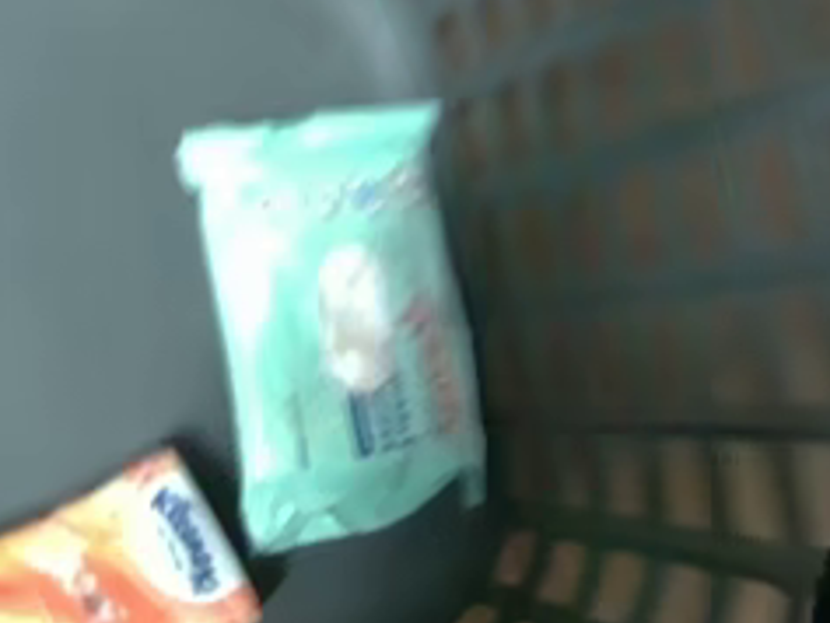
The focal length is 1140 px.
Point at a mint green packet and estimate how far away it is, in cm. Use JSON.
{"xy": [334, 327], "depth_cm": 34.0}
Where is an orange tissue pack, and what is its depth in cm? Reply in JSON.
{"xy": [96, 603], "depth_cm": 30.4}
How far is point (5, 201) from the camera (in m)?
0.337
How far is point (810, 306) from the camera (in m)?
0.253
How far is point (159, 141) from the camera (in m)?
0.354
